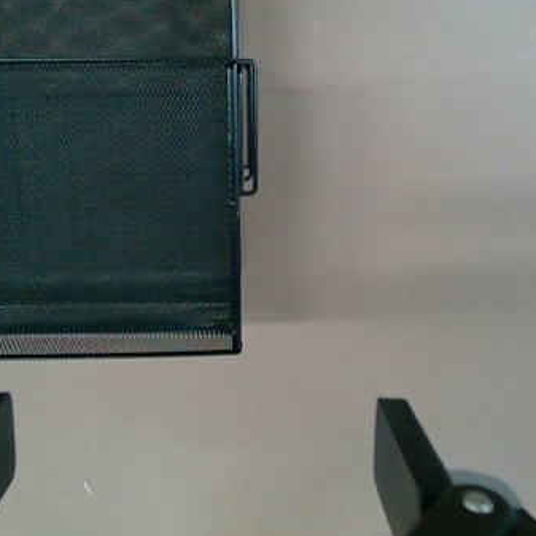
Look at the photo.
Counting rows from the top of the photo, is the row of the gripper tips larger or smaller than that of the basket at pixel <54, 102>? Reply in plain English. The row number is larger for the gripper tips.
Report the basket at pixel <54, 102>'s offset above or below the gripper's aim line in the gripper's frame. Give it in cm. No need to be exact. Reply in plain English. Shift 9cm up.
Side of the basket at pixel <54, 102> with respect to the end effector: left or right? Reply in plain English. The basket at pixel <54, 102>? left.
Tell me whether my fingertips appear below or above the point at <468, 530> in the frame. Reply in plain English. In the frame, the fingertips are above the point at <468, 530>.
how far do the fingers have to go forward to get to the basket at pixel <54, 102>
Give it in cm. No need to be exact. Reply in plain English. Close to 38cm.
